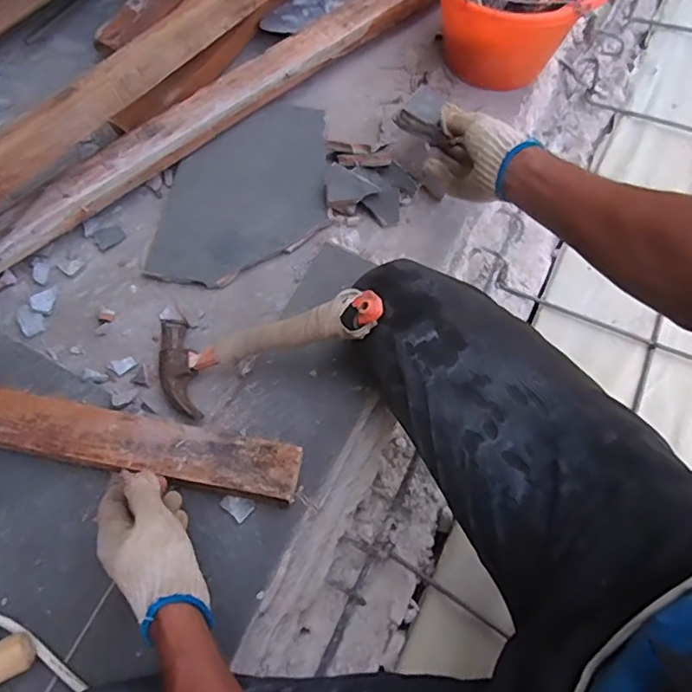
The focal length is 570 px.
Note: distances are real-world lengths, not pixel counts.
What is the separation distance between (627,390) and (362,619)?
1.573ft

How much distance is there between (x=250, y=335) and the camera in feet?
2.00

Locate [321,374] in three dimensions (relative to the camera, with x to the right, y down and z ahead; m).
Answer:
(-0.029, 0.033, 0.676)

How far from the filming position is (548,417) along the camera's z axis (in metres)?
0.49

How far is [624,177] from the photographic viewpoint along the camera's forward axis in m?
0.93

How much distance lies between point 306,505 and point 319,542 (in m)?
0.05

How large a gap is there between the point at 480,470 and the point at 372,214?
0.39 metres

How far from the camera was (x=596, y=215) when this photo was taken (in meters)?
0.49

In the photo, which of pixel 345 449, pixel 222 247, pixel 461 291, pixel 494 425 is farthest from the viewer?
pixel 222 247

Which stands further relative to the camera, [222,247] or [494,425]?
[222,247]

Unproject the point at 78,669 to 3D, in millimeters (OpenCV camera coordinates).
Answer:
(-261, 314, 557)

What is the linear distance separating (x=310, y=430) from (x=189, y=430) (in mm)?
135

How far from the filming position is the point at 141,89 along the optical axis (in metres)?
0.69

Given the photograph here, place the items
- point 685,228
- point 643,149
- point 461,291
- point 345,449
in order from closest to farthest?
point 685,228 < point 461,291 < point 345,449 < point 643,149

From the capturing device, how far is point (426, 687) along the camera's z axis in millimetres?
459

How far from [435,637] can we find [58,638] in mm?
417

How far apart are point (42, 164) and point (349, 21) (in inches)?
18.41

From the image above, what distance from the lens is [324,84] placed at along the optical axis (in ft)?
2.68

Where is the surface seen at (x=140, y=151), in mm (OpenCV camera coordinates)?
(-266, -252, 717)

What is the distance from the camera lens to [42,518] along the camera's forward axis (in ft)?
2.00

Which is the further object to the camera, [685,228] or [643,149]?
[643,149]

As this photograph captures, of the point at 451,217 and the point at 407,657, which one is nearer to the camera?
the point at 407,657

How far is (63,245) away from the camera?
0.73 meters
